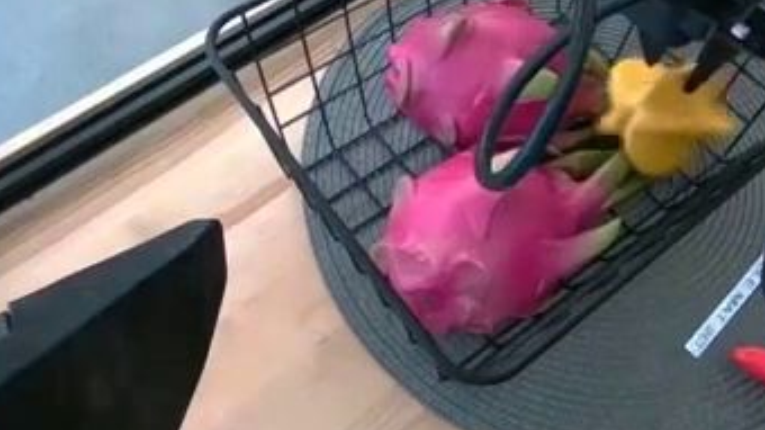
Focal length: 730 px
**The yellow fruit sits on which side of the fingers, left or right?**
right

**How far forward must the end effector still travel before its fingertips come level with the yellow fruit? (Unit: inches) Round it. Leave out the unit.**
12

